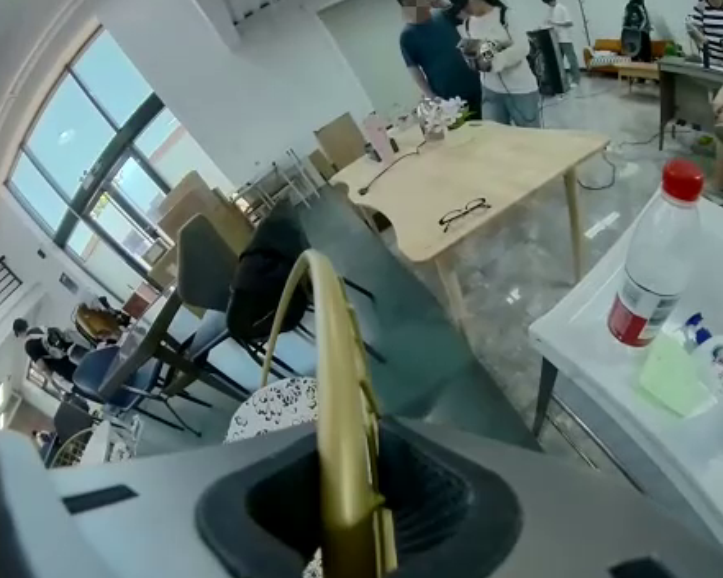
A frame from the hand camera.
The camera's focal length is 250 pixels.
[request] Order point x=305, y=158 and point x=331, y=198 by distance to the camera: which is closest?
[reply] point x=331, y=198
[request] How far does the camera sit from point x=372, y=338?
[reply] approximately 1.10 m
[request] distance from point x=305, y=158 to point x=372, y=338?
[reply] approximately 3.31 m
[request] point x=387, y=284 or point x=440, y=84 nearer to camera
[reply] point x=387, y=284
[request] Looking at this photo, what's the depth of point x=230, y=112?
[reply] approximately 2.90 m
